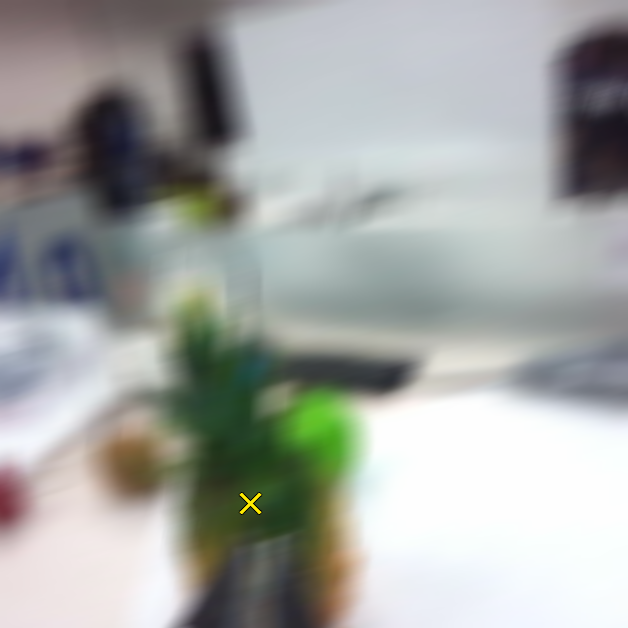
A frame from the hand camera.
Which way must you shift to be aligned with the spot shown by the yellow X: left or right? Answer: left
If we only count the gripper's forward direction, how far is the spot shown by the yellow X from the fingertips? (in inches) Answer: 6
